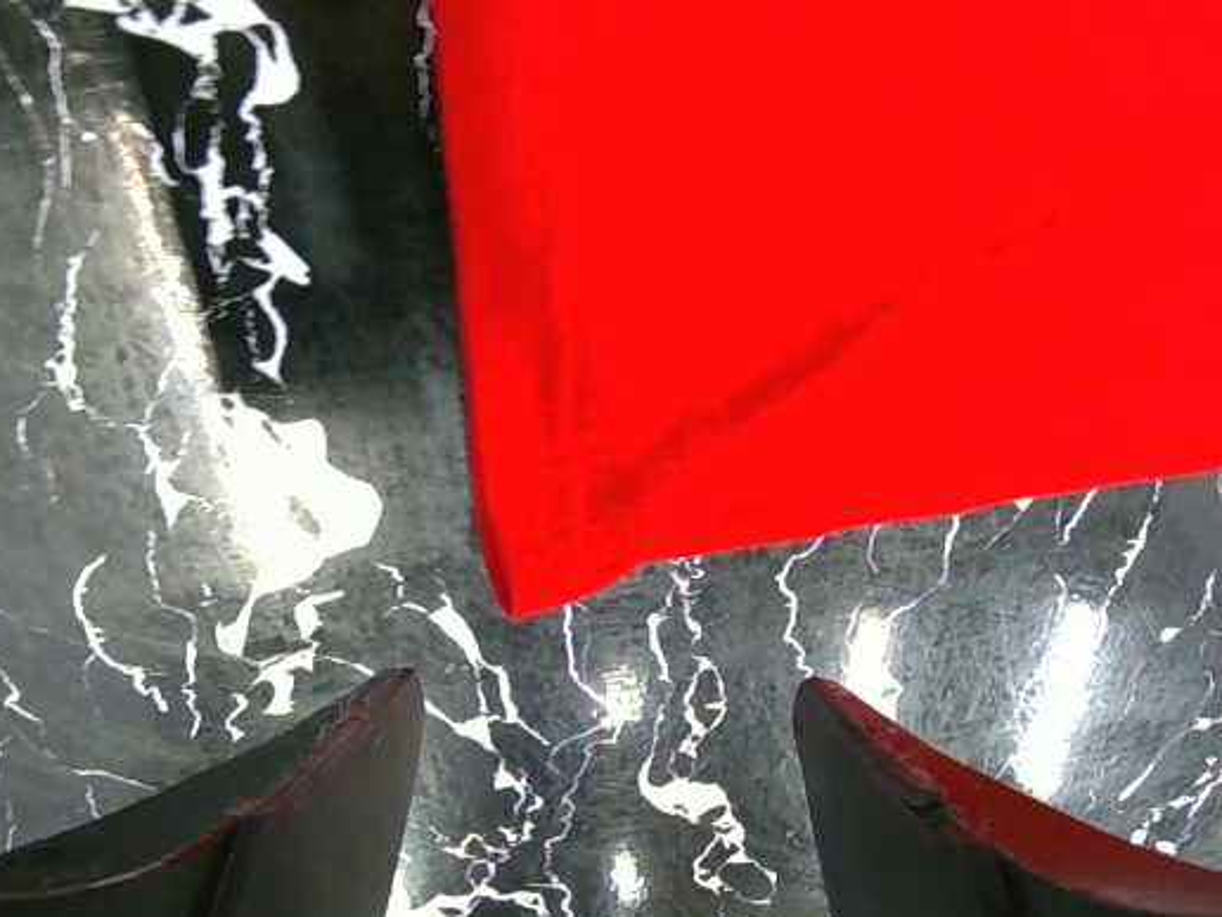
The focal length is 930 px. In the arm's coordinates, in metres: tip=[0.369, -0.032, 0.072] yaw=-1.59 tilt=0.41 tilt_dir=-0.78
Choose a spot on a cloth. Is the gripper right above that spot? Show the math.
Cloth: at (822, 266)
Spot straight below the gripper: (538, 541)
Error right in the image ≈ 0.061 m
Error up in the image ≈ 0.051 m
Image right, in the arm's axes = (cos(yaw), sin(yaw)) = (cos(-1.59), sin(-1.59)) = (-0.019, -1.000)
Image up, in the arm's axes = (-sin(yaw), cos(yaw)) = (1.000, -0.019)
Move = error right × image right + error up × image up = 0.061 × (-0.019, -1.000) + 0.051 × (1.000, -0.019) = (0.050, -0.062) m
Goal = tip + move = (0.369, -0.032) + (0.050, -0.062) = (0.419, -0.094) m
Distance to move = √(0.050² + (-0.062)²) = 0.080 m
Lined up (within 0.02 m)? 0.080 ≥ 0.02, so no
